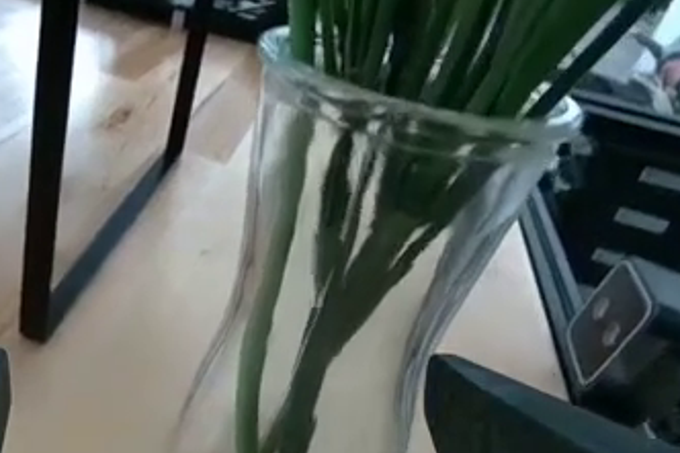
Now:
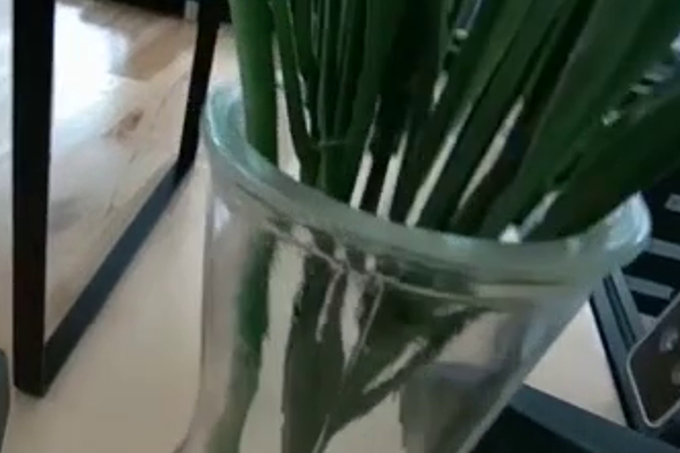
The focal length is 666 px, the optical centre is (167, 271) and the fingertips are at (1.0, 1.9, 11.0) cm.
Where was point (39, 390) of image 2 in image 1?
[43, 337]
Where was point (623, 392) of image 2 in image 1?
[562, 356]
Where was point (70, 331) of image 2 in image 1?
[69, 289]
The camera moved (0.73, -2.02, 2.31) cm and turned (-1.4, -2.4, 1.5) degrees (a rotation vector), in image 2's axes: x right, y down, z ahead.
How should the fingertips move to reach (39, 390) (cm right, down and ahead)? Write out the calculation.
In image 1: (43, 337)
Lens distortion: small
Corrected for the turn = (43, 337) rotated by (1.4, 2.4, -1.5) degrees = (73, 323)
Parallax in y = 323 - 390 = -67 px
Pixels from centre = 323 - 271 = 52 px
Depth = (focal length * move down - pixels from centre * move ahead) / parallax = (666 * (-2.02) - 52 * 2.31) / (-67) = (-1345.32 - 120.12) / (-67) = -1465.44 / (-67) = 21.9 cm
Right of the camera = (x - centre x) * depth / focal length = (39 - 167) * 21.9 / 666 = -4.2 cm
Down from the camera = (y - centre y) * depth / focal length = (390 - 271) * 21.9 / 666 = 3.9 cm
From the fingertips = (right, down, depth) - fingertips = (-4.2, 3.9, 21.9) - (1.0, 1.9, 11.0) = (-5.2, 2.0, 10.9) cm
Between the fingers? no
